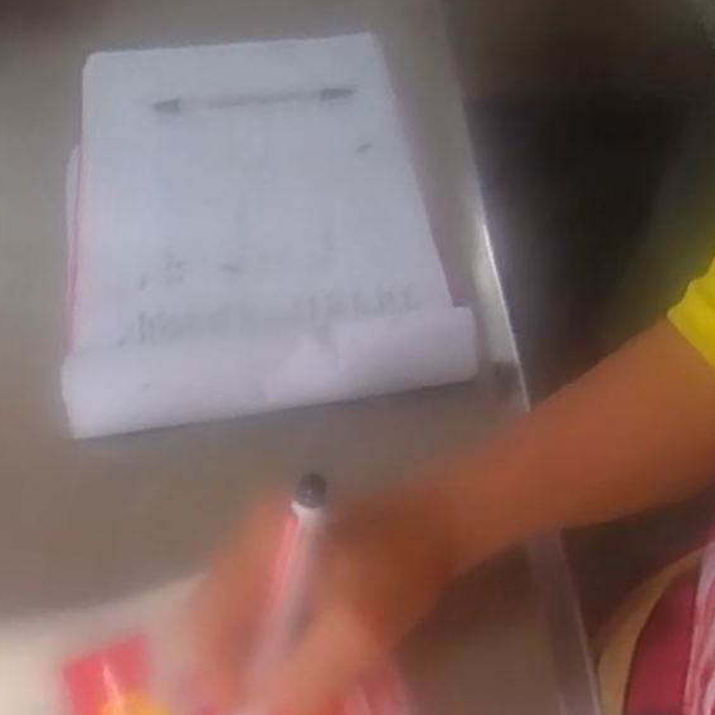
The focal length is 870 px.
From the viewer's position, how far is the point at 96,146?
0.579 meters

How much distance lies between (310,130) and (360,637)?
37.5cm

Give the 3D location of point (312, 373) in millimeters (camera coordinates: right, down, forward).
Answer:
(-23, 7, 455)

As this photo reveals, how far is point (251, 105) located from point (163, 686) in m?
0.389

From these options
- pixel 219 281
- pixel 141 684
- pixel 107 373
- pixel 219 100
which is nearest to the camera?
pixel 141 684

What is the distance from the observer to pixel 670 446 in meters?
0.364

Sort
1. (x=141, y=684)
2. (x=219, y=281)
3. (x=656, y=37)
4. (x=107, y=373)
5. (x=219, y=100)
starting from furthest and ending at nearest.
(x=656, y=37) > (x=219, y=100) > (x=219, y=281) > (x=107, y=373) > (x=141, y=684)

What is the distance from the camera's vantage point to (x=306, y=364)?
0.455 metres

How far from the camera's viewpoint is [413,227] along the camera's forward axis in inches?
21.22

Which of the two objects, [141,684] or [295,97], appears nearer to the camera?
[141,684]

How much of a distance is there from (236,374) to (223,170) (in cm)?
17.4

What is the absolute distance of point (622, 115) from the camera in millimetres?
1518

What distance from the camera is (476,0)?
4.357 ft

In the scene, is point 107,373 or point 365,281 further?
point 365,281

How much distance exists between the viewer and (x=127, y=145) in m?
0.573

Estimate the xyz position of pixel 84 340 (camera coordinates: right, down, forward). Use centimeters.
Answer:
(-14.3, -1.0, 46.3)

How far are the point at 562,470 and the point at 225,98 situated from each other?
374 mm

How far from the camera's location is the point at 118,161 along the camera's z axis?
1.854ft

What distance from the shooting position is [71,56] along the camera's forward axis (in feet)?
2.655

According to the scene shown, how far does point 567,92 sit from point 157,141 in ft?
3.587

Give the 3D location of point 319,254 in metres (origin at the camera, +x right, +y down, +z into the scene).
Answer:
(-0.023, -0.062, 0.515)

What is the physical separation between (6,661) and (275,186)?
0.311 metres
